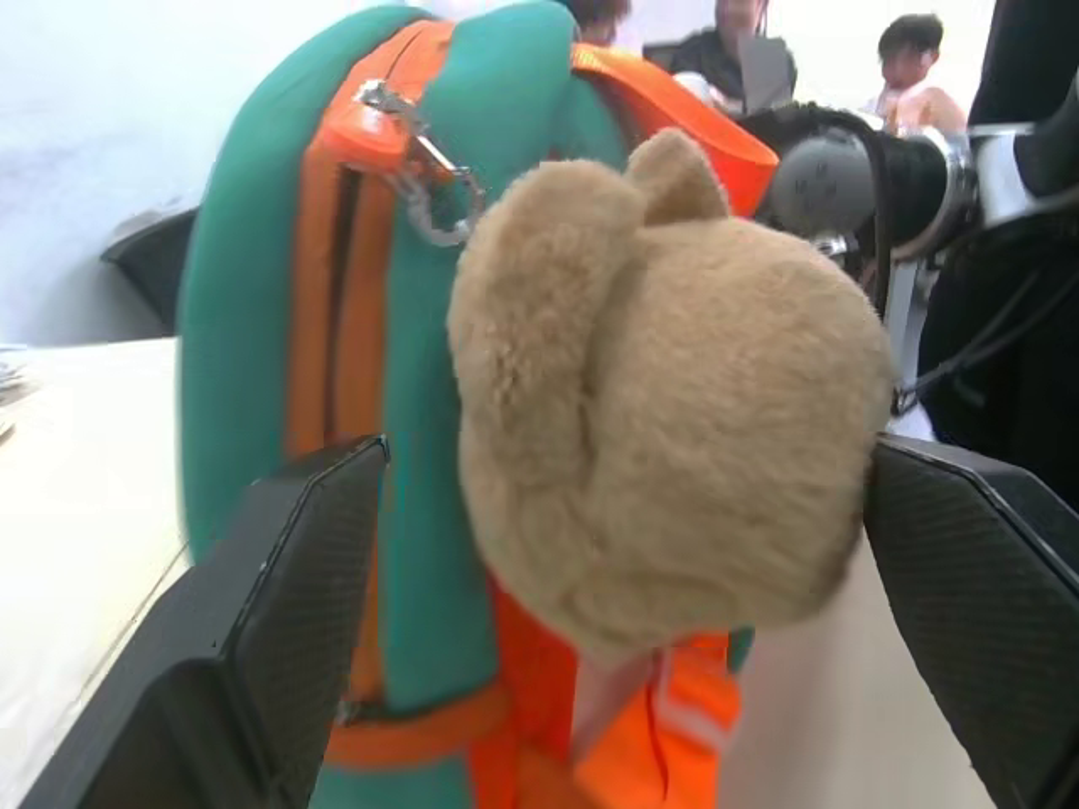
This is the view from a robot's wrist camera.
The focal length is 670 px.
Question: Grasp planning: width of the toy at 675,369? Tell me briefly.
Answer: Looks like 62mm.

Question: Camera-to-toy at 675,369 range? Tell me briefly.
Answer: I'd estimate 88mm.

